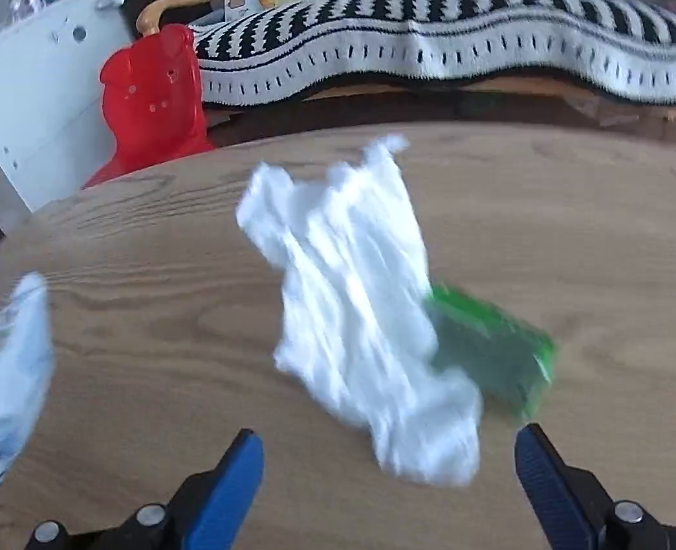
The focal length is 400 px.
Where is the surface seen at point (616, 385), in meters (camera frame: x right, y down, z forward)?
(0.116, 0.043, 0.131)

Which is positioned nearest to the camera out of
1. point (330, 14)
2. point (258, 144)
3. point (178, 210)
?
point (178, 210)

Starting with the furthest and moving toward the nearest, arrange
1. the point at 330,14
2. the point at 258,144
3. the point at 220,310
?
the point at 330,14, the point at 258,144, the point at 220,310

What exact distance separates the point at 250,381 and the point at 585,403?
149mm

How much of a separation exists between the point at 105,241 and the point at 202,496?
31.3 cm

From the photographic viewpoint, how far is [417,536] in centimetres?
11.6

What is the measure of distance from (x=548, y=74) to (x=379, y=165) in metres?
0.745

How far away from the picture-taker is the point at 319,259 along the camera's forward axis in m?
0.137

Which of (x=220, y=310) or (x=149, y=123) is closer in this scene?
(x=220, y=310)

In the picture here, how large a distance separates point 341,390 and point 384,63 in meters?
0.786

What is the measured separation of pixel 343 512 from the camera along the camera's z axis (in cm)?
12.9

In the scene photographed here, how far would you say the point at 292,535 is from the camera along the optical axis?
0.126m

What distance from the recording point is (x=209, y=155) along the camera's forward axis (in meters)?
0.365

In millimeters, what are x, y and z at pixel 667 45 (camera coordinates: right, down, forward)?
(626, -509, 491)

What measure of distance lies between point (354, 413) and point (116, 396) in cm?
14.7

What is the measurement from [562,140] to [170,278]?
0.299 metres

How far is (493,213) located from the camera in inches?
8.51

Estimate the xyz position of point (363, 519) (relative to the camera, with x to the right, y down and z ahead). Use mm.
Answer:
(7, 89, 125)

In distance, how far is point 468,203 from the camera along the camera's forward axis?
22.7 cm

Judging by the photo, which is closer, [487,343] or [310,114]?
[487,343]

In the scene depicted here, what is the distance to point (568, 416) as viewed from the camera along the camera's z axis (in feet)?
0.425

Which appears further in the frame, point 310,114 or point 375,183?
point 310,114

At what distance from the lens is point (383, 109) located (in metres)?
0.907
